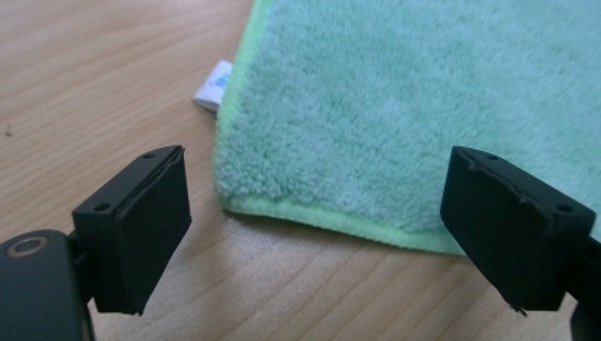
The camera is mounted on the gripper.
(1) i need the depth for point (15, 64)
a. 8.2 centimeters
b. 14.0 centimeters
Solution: b. 14.0 centimeters
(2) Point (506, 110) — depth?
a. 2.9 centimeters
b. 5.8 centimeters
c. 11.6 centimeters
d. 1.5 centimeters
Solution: c. 11.6 centimeters
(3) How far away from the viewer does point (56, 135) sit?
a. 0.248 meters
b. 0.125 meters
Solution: b. 0.125 meters
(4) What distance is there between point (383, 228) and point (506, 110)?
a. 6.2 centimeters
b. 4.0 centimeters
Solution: a. 6.2 centimeters
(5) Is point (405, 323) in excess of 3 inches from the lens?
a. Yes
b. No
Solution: a. Yes
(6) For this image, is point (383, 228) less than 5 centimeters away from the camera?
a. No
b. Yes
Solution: a. No
